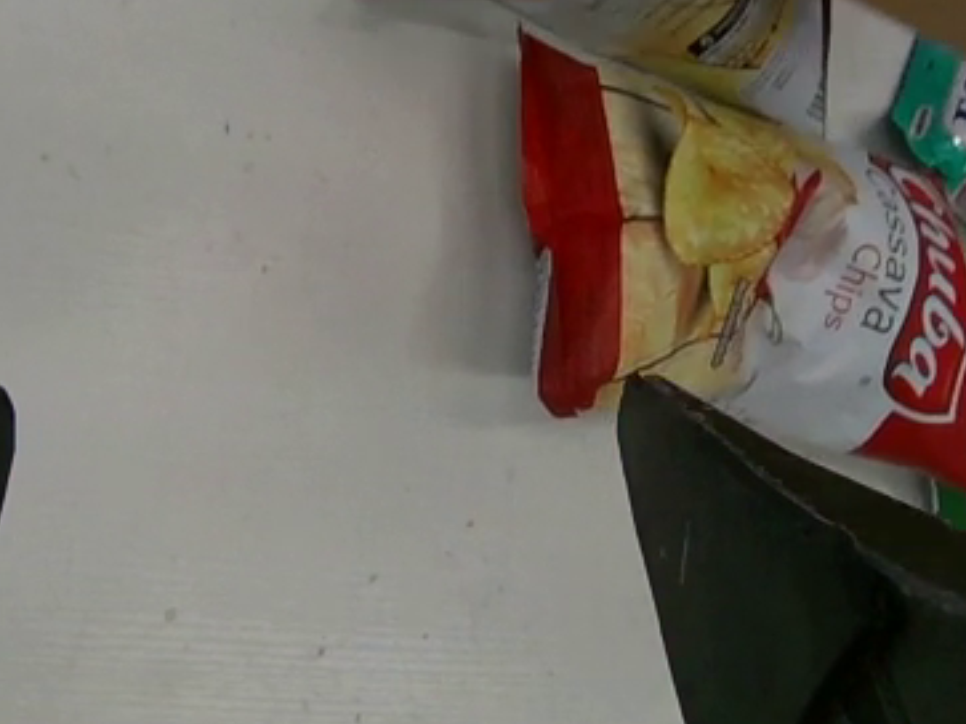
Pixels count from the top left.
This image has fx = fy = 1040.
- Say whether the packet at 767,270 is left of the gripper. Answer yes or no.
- no
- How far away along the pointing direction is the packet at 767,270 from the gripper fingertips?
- Close to 20.1 centimetres.
